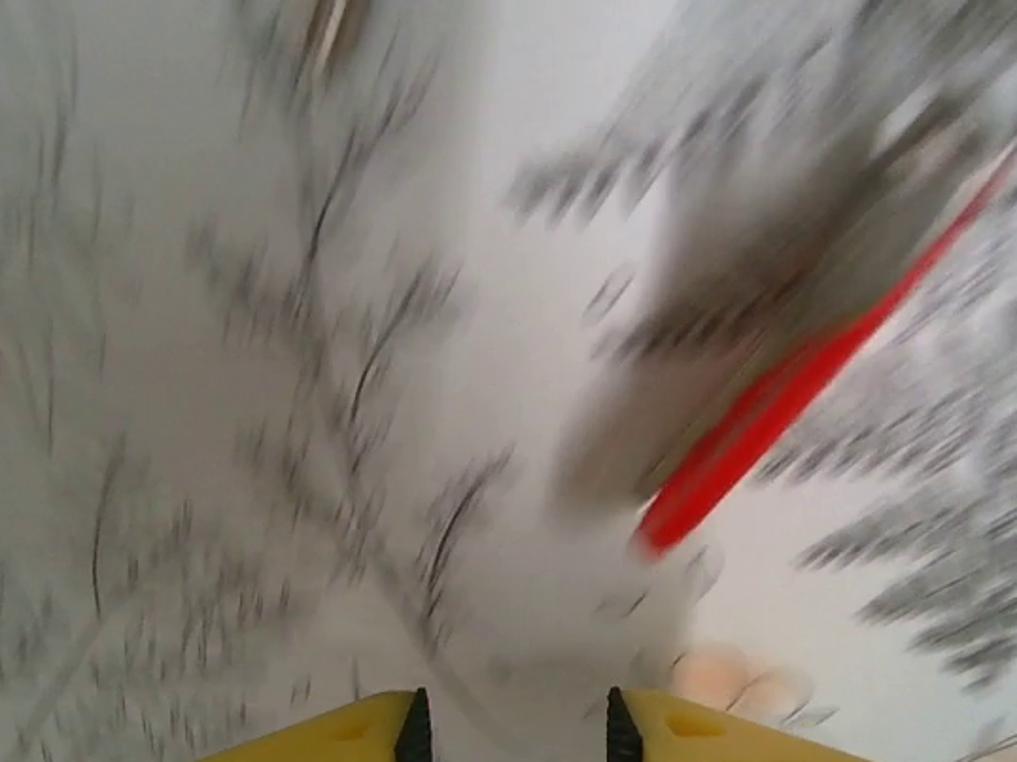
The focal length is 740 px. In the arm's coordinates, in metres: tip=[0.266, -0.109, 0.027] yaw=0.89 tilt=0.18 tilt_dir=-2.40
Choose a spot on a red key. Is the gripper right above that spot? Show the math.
Red key: pixel (779, 411)
Going straight down, the gripper lands at: (537, 647)
Gap right in the image ≈ 0.029 m
Gap up in the image ≈ 0.039 m
Image right, in the arm's axes = (cos(yaw), sin(yaw)) = (cos(0.89), sin(0.89)) = (0.629, 0.777)
Image up, in the arm's axes = (-sin(yaw), cos(yaw)) = (-0.777, 0.629)
Move = gap right × image right + gap up × image up = 0.029 × (0.629, 0.777) + 0.039 × (-0.777, 0.629) = (-0.012, 0.047) m
Goal = tip + move = (0.266, -0.109) + (-0.012, 0.047) = (0.254, -0.062) m
Distance to move = √((-0.012)² + 0.047²) = 0.049 m
Lined up (within 0.02 m)? 0.049 ≥ 0.02, so no
